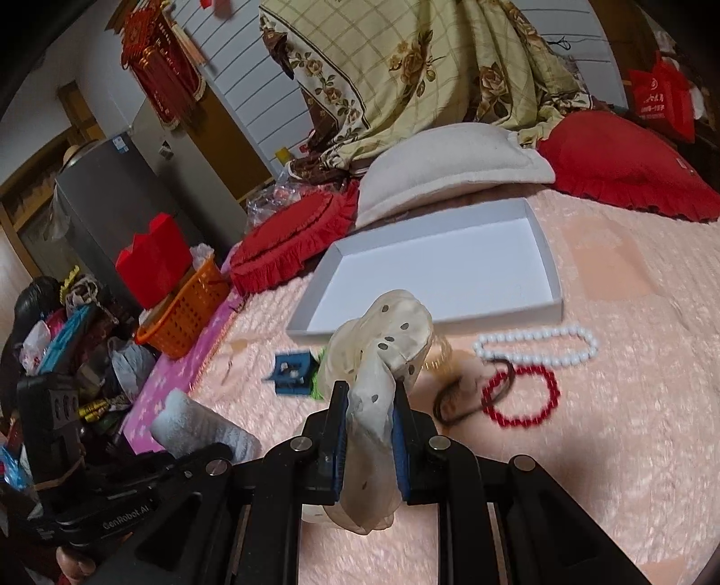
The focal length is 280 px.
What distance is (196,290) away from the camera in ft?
2.051

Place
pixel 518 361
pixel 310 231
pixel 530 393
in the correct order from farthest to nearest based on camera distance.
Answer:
pixel 310 231 > pixel 518 361 > pixel 530 393

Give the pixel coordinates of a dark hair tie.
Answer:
(468, 401)

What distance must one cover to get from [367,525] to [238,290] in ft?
2.146

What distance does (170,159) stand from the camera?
1.270 meters

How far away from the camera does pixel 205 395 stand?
0.425 meters

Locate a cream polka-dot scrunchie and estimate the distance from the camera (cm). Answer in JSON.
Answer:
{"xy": [383, 342], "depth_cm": 12.5}

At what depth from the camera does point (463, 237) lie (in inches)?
14.66

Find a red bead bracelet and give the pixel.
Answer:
(522, 396)

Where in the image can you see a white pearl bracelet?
[540, 347]

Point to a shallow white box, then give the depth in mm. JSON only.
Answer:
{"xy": [441, 275], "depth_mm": 342}

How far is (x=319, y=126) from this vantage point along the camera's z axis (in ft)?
2.876

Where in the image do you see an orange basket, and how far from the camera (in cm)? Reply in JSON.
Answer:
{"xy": [185, 315], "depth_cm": 59.3}

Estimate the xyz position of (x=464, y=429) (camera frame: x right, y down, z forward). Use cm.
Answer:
(8.4, 9.0, 20.5)

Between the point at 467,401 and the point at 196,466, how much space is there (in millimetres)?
216

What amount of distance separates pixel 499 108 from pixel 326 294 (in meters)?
0.890

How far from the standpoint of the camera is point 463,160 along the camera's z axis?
0.384m

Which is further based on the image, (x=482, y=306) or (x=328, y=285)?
(x=328, y=285)

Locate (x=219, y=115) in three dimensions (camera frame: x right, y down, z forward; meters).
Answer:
(-0.740, -1.058, 1.002)

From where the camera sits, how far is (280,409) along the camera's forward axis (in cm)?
32.0

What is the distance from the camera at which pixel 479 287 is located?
11.64 inches

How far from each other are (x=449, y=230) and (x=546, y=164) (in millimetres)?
207

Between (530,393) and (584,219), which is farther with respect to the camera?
(584,219)
